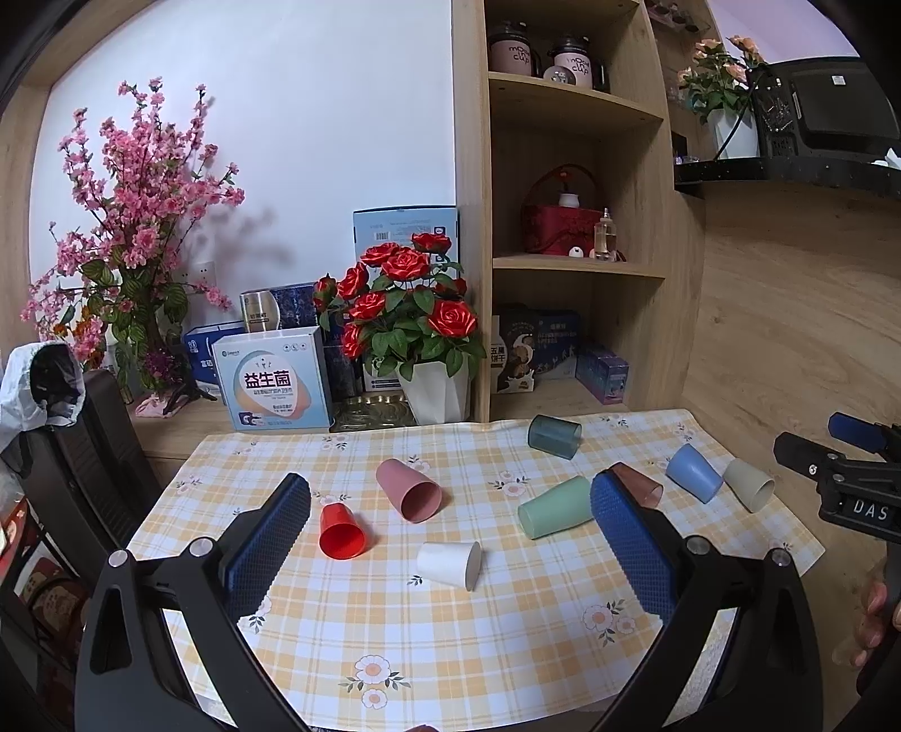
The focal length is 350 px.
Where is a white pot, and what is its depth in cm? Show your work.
Position in the image: (439, 400)
Endpoints: (406, 396), (469, 389)
Size in pixels = √((469 - 406)² + (396 - 389)²) = 63 px
Physical size ≈ 13.5 cm
Depth = focal length × physical size / size in pixels = 350 × 13.5 / 63 = 75.0 cm
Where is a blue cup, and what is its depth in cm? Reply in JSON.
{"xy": [690, 471], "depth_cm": 49.0}
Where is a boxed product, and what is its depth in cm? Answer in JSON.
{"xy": [273, 377], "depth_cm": 74.7}
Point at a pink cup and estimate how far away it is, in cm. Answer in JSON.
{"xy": [408, 489], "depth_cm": 47.0}
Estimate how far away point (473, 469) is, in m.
0.621
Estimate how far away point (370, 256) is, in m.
0.612
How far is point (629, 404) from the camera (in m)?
0.848
